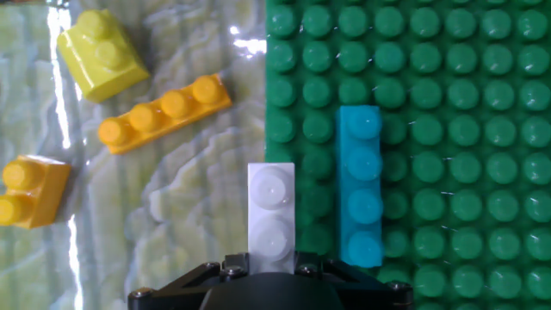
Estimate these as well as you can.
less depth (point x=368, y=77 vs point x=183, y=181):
point x=368, y=77
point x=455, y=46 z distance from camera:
13.3 inches
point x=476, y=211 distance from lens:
12.9 inches
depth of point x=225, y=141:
15.6 inches
